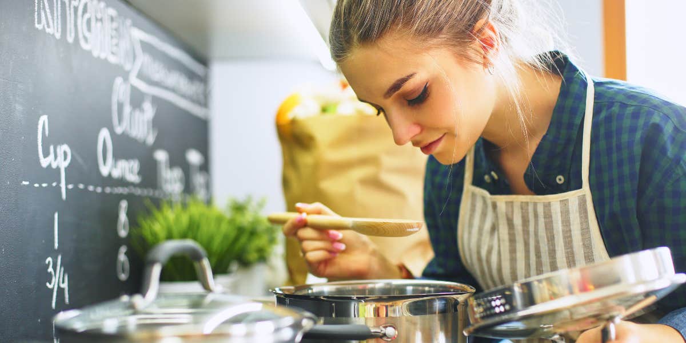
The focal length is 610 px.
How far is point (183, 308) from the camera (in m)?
0.496
